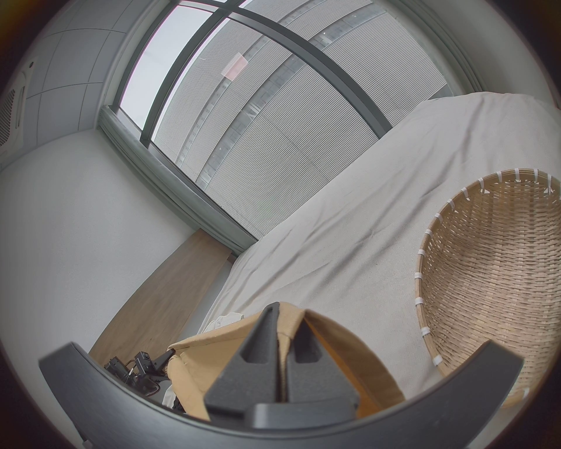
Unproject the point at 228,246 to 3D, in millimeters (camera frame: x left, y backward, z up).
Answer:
(488, -1389, -202)

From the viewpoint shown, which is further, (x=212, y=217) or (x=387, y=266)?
(x=212, y=217)

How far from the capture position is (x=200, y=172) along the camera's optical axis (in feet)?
4.015

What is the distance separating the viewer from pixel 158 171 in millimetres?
1077

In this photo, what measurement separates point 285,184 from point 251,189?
11.09 inches

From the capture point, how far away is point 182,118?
3.293ft

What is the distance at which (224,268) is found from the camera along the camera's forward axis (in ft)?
4.336

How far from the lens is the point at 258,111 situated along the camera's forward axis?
930 millimetres

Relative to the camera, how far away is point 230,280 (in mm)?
1066

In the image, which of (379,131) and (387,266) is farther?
(379,131)

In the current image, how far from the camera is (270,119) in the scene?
94.8cm

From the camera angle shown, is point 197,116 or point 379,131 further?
point 197,116

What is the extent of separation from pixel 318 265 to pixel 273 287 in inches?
8.16

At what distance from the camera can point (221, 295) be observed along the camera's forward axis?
37.61 inches

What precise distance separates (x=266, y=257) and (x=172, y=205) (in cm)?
109.4

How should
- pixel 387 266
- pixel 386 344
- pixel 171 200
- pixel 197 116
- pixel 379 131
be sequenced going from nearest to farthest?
1. pixel 386 344
2. pixel 387 266
3. pixel 379 131
4. pixel 197 116
5. pixel 171 200

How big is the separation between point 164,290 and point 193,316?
0.265 meters

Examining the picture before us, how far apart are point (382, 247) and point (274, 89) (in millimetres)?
1162

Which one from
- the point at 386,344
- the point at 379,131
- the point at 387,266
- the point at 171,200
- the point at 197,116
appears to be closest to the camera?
the point at 386,344

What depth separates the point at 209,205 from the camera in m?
1.251

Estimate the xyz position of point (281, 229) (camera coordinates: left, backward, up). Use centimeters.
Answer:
(-1.0, -100.6, -3.1)

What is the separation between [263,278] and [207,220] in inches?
34.30

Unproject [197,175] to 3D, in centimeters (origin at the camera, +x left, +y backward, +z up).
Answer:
(74.7, -124.0, 44.9)
